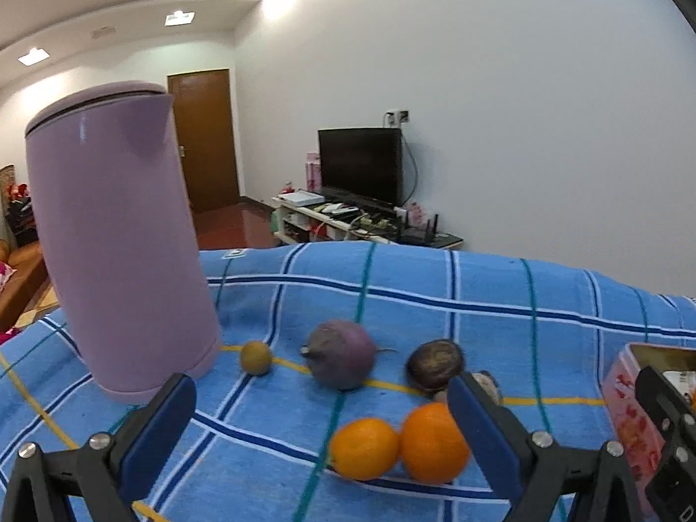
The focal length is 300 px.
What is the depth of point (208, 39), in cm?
301.6
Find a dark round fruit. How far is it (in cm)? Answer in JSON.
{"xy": [436, 363], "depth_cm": 20.0}
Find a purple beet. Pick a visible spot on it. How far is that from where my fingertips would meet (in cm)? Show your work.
Where the fingertips would meet: at (319, 368), depth ~ 13.1 cm
Purple beet: at (342, 354), depth ~ 19.7 cm
Ahead = object depth - fingertip depth = 19.7 - 13.1 = 6.6 cm
Right of the fingertips ~ 1.5 cm
Down from the fingertips ~ 0.9 cm
Straight-line distance = sqrt(ahead**2 + right**2 + down**2) = sqrt(6.6**2 + 1.5**2 + 0.9**2) = 6.8 cm
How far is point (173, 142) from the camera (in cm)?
18.5
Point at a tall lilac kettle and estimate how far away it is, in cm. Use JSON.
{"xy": [116, 266], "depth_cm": 16.3}
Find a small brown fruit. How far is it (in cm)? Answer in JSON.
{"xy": [255, 357], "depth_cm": 22.7}
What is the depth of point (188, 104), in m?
3.324
